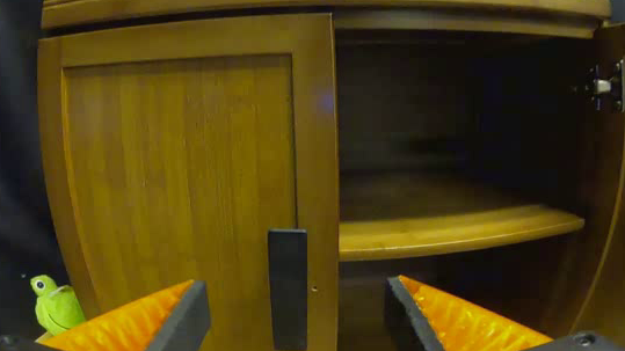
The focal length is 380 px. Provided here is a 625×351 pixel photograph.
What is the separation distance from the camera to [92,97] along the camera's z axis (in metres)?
0.280

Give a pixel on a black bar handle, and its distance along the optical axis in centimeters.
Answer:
[289,273], 27.8 centimeters

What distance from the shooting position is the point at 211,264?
320 millimetres

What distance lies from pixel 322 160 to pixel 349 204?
0.596 ft

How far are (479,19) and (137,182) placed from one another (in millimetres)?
342

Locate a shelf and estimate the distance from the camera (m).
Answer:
(453, 226), 0.357 m

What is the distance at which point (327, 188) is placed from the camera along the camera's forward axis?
11.66 inches

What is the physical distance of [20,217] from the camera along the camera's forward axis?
2.372ft

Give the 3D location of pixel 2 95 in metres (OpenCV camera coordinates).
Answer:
(-0.744, -0.176, 0.642)

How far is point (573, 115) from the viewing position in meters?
0.329

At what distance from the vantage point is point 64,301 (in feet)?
1.512

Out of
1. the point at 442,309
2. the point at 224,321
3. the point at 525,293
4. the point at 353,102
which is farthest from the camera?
the point at 353,102

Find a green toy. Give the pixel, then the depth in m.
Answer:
[57, 305], 0.453 m

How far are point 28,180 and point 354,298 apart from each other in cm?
79.4

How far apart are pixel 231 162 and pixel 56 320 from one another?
466mm

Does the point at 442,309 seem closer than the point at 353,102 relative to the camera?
Yes

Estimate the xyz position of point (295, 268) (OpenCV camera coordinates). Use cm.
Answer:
(-1.3, 8.2, 27.7)

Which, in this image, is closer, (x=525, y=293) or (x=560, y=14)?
(x=560, y=14)

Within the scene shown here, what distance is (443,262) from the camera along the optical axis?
69.8 centimetres

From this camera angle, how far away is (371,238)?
1.134 ft
